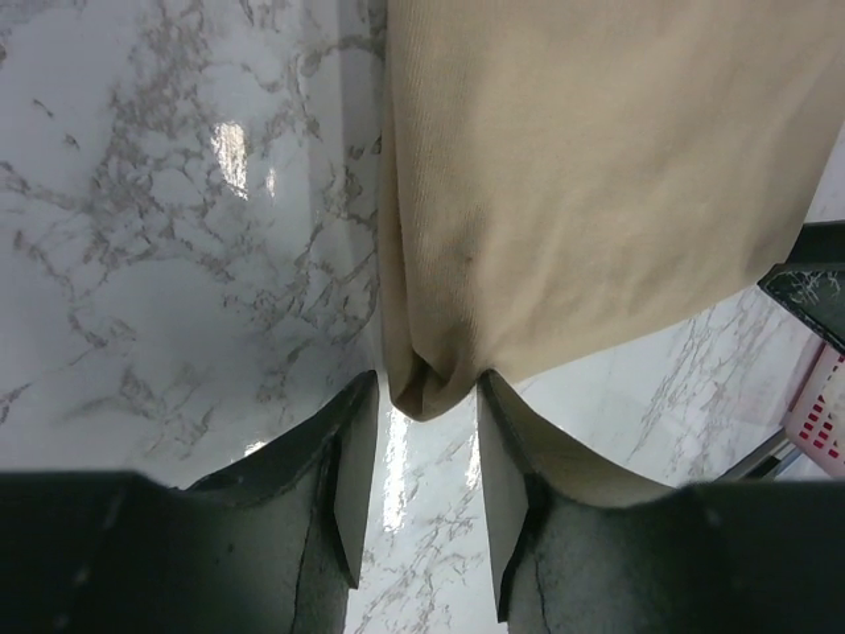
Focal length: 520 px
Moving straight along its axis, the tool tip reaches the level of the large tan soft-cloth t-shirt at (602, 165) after 2.3 inches.
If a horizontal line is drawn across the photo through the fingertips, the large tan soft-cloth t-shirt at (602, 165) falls above it.
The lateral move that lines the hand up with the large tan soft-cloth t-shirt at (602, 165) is 2.2 inches right.
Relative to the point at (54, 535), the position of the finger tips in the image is higher.
